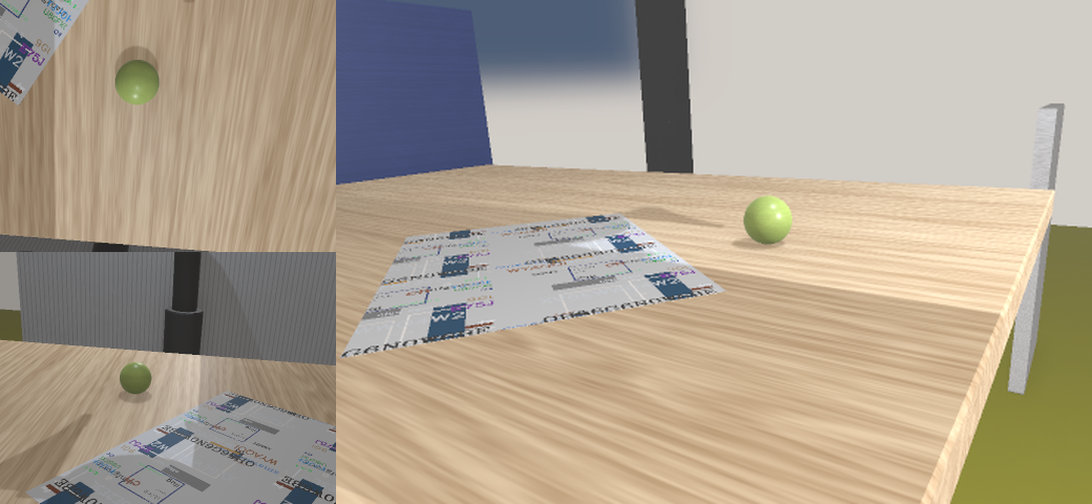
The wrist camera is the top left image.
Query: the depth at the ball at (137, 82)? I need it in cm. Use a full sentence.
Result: Relative to the camera, the ball at (137, 82) sits at a depth of 27.6 cm.
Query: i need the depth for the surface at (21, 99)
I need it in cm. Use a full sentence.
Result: The range from the camera to the surface at (21, 99) is 31.0 cm.
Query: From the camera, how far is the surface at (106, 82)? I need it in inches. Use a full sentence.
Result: Along the camera's viewing axis, the surface at (106, 82) is 12.3 in out.
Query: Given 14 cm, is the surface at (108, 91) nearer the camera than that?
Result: no
